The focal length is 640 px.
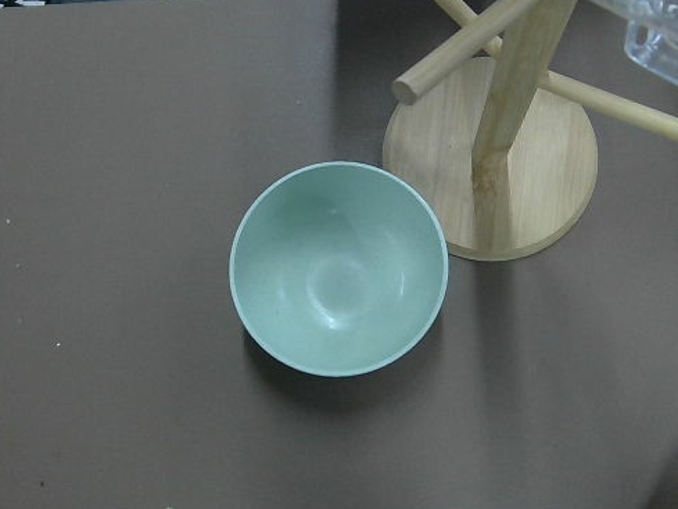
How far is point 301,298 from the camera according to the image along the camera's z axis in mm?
434

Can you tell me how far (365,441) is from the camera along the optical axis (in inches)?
16.65

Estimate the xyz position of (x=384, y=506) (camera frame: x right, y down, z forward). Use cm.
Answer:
(2.9, 16.2, 41.3)

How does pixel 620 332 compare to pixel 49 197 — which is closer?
pixel 620 332

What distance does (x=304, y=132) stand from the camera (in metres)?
0.475

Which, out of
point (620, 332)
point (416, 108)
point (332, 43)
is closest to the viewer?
point (620, 332)

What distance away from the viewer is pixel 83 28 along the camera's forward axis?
510 mm

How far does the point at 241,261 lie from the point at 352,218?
8.2 cm

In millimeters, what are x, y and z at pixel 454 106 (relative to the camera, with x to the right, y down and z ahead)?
(83, -106, 456)

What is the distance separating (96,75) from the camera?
500 mm

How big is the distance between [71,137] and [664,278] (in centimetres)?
44.0

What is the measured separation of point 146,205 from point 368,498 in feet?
0.843

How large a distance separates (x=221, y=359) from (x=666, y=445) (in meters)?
0.297

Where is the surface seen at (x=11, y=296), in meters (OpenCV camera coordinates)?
(-0.234, 0.030, 0.468)

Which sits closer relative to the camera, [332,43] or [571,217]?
[571,217]

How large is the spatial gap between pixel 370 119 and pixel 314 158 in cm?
5.1

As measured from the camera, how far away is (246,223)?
0.403 meters

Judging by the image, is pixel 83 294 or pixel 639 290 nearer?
pixel 639 290

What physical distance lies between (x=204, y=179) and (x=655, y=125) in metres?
0.306

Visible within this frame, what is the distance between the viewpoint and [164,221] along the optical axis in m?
0.470

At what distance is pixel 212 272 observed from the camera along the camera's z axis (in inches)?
18.03

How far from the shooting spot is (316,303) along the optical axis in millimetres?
437

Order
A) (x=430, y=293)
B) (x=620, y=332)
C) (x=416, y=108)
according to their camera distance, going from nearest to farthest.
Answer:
(x=430, y=293) < (x=620, y=332) < (x=416, y=108)
